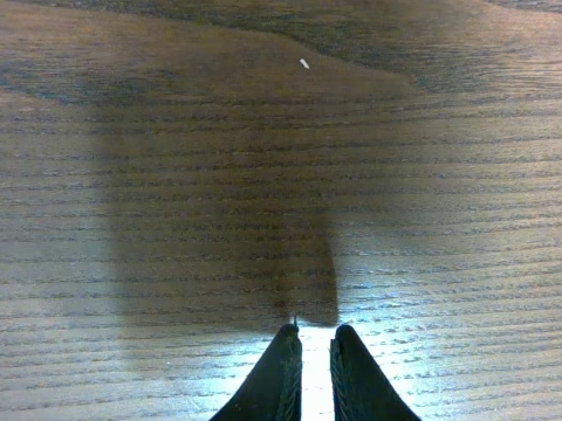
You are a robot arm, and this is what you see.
> Camera-to-bare brown wooden table at x=467, y=176 range?
That's 3.7 inches.
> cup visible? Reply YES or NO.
NO
